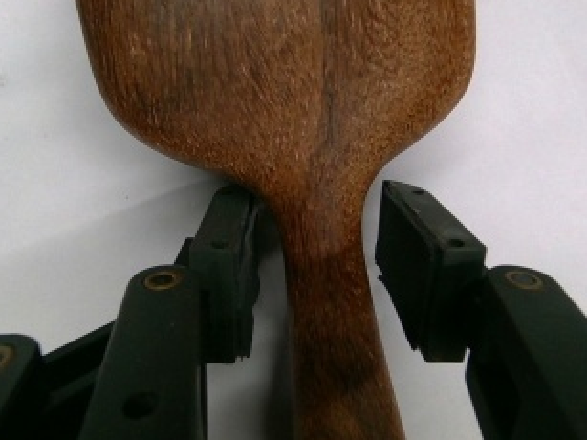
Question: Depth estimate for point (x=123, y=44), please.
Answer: 7.2 centimetres.

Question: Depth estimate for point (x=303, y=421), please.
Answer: 7.7 centimetres.

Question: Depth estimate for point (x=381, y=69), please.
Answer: 7.7 centimetres.

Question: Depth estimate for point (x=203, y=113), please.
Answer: 7.6 centimetres.

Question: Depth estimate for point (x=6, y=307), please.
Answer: 10.1 centimetres.

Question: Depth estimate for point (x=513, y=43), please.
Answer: 12.7 centimetres.

